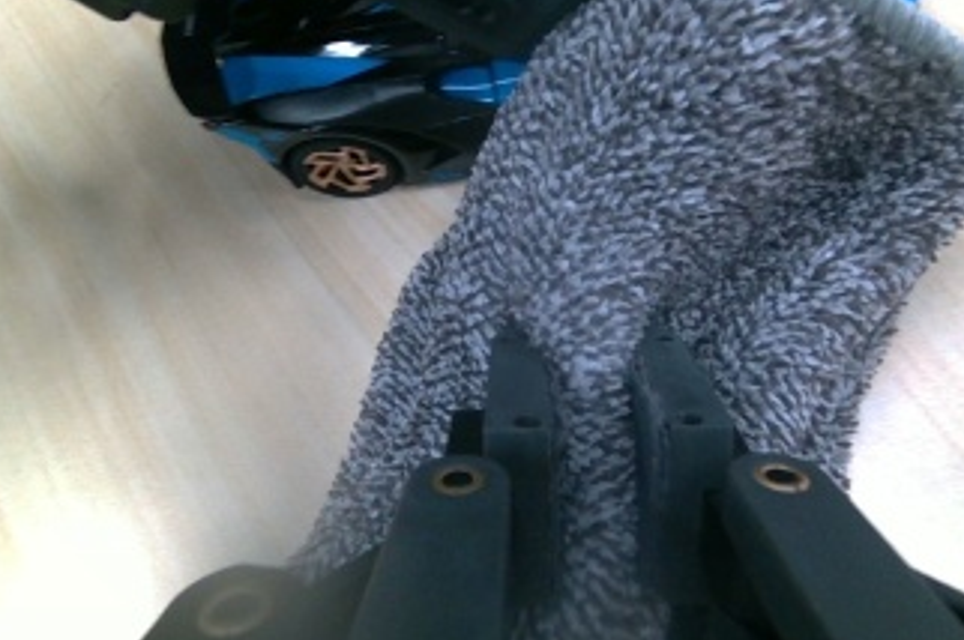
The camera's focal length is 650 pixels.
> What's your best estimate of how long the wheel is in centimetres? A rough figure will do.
2
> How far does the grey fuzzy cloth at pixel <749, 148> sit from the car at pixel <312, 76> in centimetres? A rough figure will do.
9
